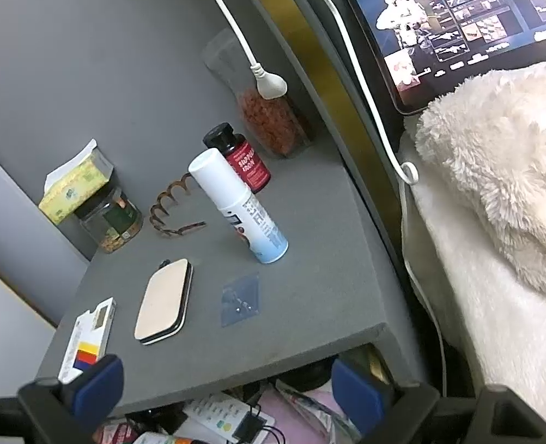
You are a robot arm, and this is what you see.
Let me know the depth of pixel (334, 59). 415 mm
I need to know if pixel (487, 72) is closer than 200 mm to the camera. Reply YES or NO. NO
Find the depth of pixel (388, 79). 411 mm
